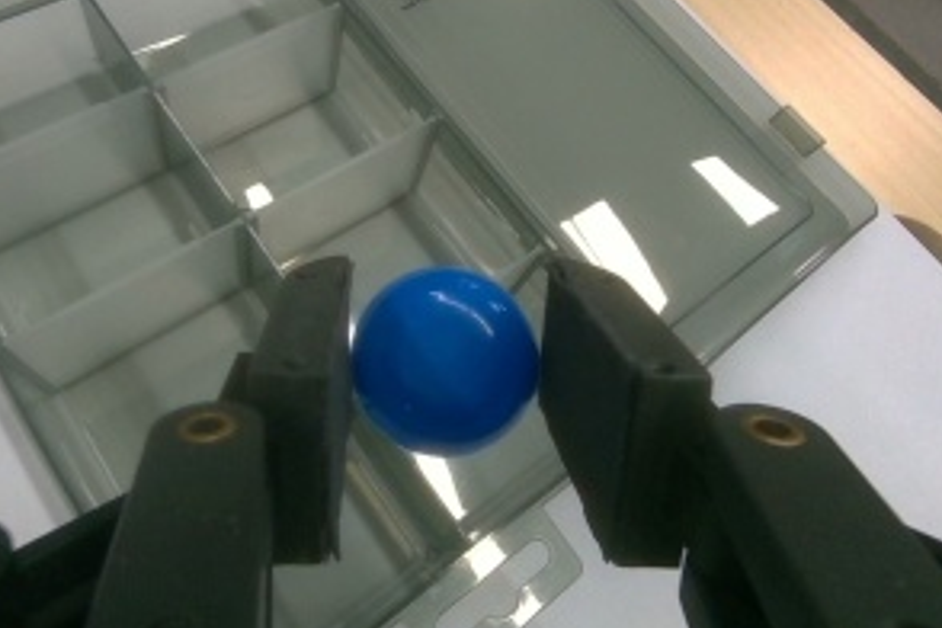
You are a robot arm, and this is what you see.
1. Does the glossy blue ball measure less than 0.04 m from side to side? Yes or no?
Yes
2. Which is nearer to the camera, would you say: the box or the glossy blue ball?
The glossy blue ball
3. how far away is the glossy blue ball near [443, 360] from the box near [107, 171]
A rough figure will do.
About 0.15 m
